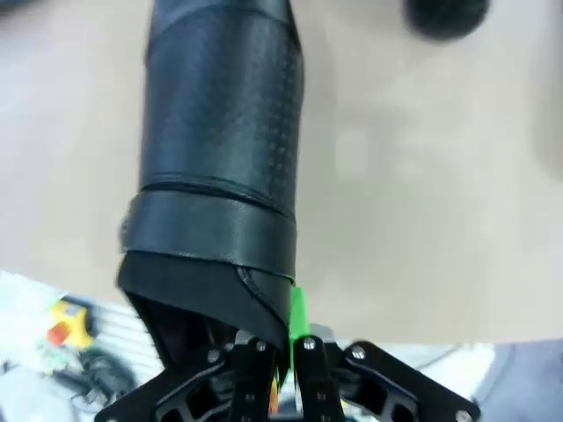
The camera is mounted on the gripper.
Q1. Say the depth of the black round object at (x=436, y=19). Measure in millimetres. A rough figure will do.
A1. 194 millimeters.

